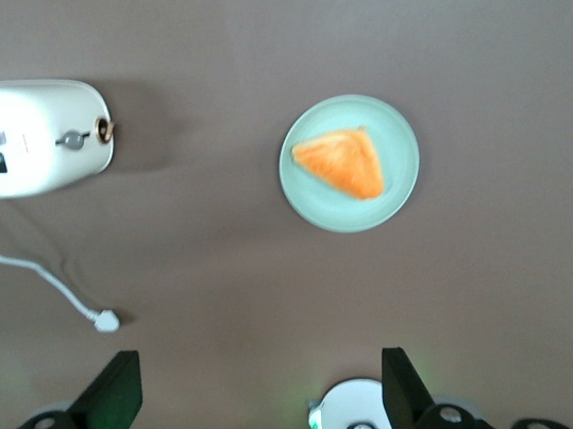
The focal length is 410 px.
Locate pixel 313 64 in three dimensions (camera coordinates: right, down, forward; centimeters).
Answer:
(3.7, -21.0, 56.6)

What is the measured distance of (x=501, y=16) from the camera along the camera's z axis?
1.742 ft

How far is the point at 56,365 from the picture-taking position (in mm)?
767

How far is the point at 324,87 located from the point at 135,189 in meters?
0.331

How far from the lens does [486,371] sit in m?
0.712

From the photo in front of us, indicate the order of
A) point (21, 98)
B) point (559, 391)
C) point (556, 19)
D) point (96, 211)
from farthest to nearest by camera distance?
point (559, 391), point (96, 211), point (556, 19), point (21, 98)

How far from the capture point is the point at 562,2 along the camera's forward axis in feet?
1.710

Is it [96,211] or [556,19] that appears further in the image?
[96,211]

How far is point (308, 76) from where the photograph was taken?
0.572m

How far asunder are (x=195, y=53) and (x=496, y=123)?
44.1 centimetres

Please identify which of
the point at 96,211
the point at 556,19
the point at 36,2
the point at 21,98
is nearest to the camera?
the point at 21,98

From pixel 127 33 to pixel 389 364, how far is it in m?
0.594

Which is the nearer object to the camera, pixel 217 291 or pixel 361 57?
pixel 361 57

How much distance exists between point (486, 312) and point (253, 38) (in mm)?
565

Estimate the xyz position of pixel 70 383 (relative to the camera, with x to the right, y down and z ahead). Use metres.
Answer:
(-0.407, 0.320, 0.778)

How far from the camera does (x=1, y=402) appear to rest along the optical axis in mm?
806

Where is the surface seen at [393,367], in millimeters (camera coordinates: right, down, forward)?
(32, 46, 123)

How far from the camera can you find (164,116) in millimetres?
604

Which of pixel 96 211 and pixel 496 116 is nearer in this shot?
pixel 496 116

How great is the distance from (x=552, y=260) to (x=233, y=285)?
51.1 centimetres

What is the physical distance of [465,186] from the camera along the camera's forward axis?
608mm

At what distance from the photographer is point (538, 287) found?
25.75 inches

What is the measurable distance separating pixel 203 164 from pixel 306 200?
16.6 cm
